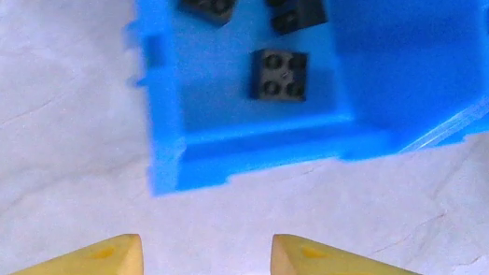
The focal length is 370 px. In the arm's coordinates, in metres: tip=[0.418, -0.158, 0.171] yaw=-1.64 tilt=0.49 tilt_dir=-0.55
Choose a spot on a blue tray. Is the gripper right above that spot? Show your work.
Blue tray: pixel (162, 105)
Spot straight below the gripper: (163, 187)
Offset right in the picture ≈ -0.006 m
Offset up in the picture ≈ 0.038 m
Picture right, in the arm's axes = (cos(yaw), sin(yaw)) = (cos(-1.64), sin(-1.64)) = (-0.069, -0.998)
Picture up, in the arm's axes = (-sin(yaw), cos(yaw)) = (0.998, -0.069)
Move = offset right × picture right + offset up × picture up = -0.006 × (-0.069, -0.998) + 0.038 × (0.998, -0.069) = (0.038, 0.003) m
Target = tip + move = (0.418, -0.158) + (0.038, 0.003) = (0.456, -0.155) m
Distance to move = √(0.038² + 0.003²) = 0.038 m
Lined up (within 0.02 m)? 0.038 ≥ 0.02, so no
